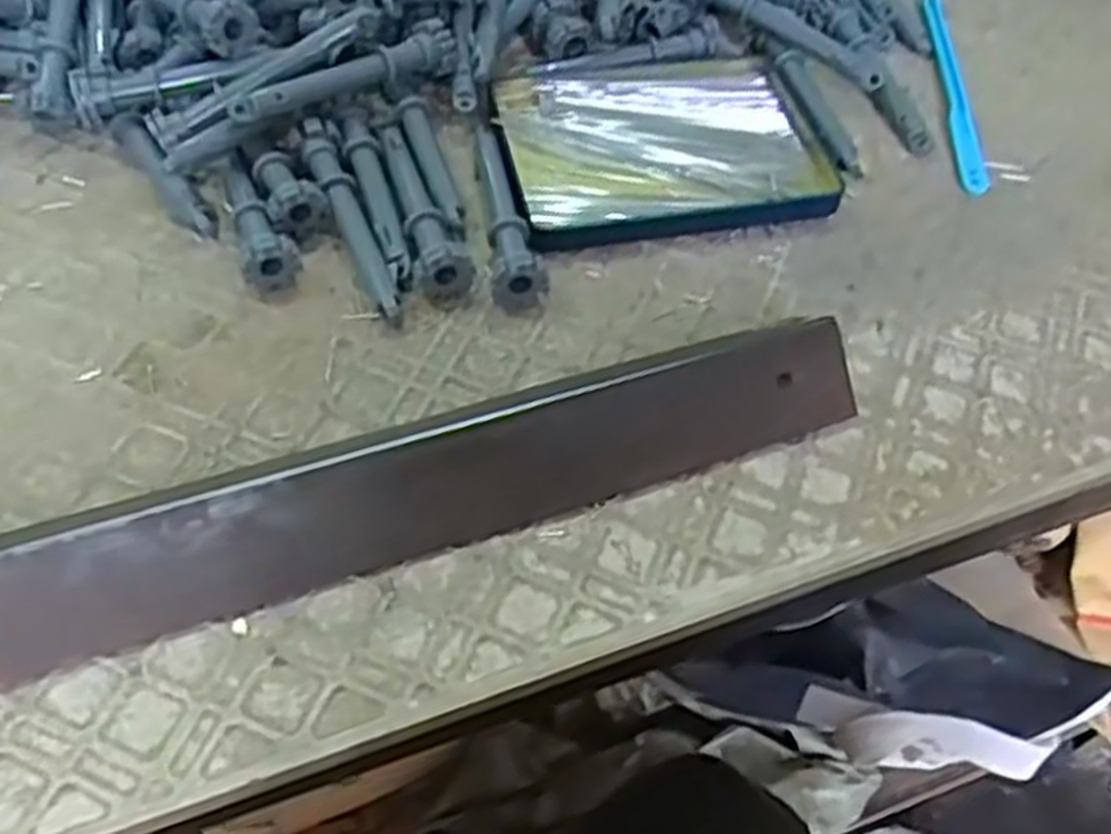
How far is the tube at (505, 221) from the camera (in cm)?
38.4
